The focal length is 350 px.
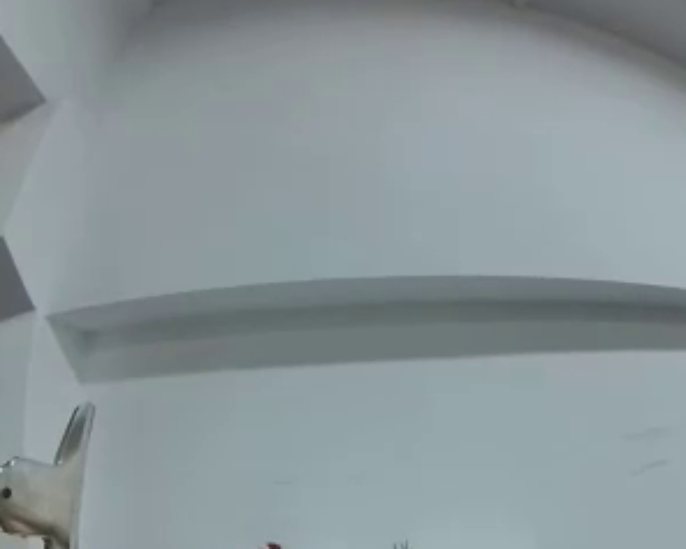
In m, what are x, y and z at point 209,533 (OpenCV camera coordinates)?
(-0.352, 0.600, 0.675)

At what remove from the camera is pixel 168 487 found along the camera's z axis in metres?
0.733

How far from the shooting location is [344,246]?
32.82 inches

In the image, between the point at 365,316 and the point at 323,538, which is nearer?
the point at 323,538

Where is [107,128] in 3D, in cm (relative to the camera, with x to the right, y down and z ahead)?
(-76.9, -52.3, 111.0)

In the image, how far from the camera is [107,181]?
0.983 metres

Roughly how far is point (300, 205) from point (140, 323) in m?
0.539

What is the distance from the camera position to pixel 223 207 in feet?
2.949

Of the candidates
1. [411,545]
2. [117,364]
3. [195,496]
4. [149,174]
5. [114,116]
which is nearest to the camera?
[411,545]

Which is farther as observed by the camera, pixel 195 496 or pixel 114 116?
pixel 114 116

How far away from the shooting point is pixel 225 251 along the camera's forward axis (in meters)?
0.838

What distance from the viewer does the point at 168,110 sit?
1121mm

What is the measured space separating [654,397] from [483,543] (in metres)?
0.734

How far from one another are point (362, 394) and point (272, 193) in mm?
553

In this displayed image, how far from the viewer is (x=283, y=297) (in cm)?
87.0

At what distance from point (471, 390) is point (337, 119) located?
850 mm

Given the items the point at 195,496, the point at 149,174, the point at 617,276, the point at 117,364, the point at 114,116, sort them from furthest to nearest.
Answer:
1. the point at 114,116
2. the point at 149,174
3. the point at 117,364
4. the point at 617,276
5. the point at 195,496

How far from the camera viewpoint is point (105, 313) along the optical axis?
0.851 m

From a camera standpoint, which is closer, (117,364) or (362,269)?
(362,269)

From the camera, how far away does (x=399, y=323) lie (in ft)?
3.025

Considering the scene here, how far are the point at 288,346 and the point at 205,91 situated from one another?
89.0 centimetres

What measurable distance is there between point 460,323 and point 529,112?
78.0cm

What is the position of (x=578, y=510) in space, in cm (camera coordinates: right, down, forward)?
(63.4, 59.4, 65.6)
